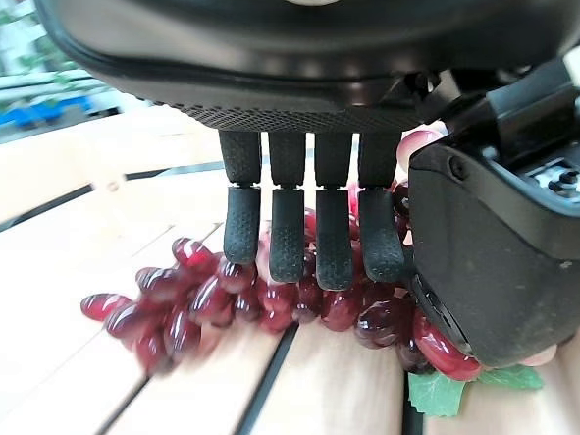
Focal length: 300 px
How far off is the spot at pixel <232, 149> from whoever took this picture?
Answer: 5.1 in
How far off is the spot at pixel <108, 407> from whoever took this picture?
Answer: 6.0 in
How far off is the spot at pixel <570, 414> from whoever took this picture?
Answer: 4.4 in
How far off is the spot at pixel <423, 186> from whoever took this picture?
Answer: 3.2 in
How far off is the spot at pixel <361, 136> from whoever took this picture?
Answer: 5.0 in
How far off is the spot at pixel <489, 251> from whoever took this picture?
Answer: 2.7 in
